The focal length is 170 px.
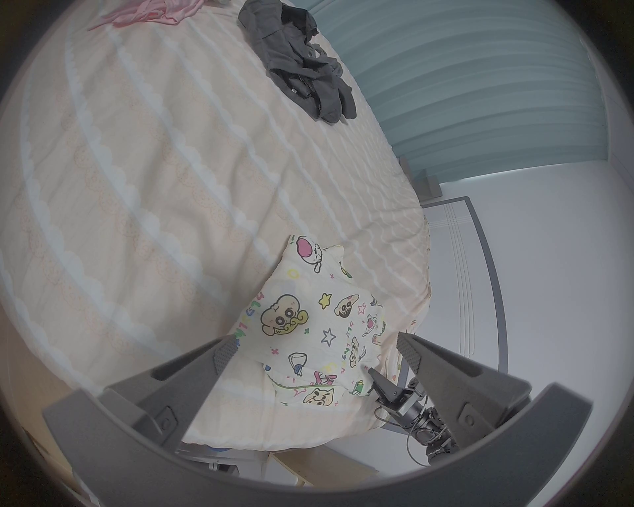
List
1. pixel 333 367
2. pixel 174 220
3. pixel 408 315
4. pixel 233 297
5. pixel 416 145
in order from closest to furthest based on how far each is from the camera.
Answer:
pixel 174 220 → pixel 233 297 → pixel 333 367 → pixel 408 315 → pixel 416 145

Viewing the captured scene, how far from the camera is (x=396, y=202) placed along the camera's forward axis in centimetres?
68.4

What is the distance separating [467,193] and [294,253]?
1.591 metres

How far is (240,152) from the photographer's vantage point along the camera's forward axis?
0.186 m

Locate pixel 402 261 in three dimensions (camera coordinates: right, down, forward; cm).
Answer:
(28.2, 2.6, 52.3)

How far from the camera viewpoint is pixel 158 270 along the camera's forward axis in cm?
11.4

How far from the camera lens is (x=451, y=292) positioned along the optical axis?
0.709 m

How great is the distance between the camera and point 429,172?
4.363 feet

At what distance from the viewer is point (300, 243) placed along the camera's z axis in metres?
0.202

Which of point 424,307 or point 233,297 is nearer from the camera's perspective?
point 233,297

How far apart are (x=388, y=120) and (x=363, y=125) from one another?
2.450 ft

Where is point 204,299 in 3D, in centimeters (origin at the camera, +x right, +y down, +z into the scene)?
(-10.5, 4.3, 14.1)

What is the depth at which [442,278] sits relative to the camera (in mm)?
785

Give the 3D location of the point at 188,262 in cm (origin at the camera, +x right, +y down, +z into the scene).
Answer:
(-11.8, 0.8, 13.5)

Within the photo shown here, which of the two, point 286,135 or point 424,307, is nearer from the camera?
point 286,135

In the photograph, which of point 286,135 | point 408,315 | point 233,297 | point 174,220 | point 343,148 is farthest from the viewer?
point 408,315

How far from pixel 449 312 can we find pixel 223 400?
2.986ft

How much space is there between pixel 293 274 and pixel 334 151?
1.082 feet

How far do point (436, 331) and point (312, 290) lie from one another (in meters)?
0.782

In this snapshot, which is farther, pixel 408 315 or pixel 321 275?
pixel 408 315

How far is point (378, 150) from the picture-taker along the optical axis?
71.9 centimetres

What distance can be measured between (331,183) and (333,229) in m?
0.101

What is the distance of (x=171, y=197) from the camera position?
12.8 centimetres
